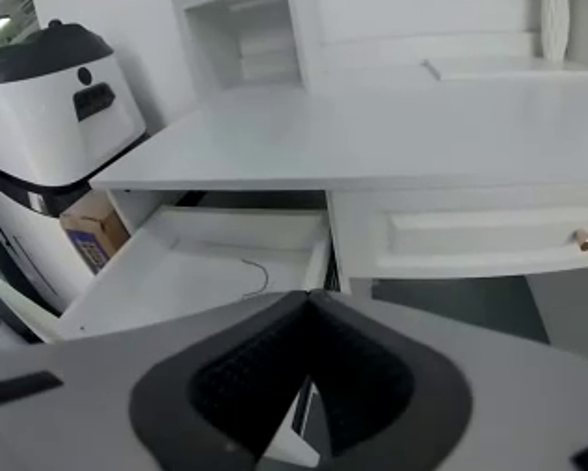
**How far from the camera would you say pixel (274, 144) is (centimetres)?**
Roughly 36.6 cm from the viewpoint.

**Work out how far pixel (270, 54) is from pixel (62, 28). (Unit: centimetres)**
Approximately 61.1 cm.

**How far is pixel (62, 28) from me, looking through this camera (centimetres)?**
I'd say 49.9 cm.

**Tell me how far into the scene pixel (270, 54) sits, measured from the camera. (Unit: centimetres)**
I'd estimate 72.1 cm.

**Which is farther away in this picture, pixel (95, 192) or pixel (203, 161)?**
Pixel (95, 192) is more distant.

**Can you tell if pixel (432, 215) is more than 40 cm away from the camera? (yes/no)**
no

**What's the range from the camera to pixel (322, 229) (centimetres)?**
Pixel (322, 229) sits about 43.5 cm away.

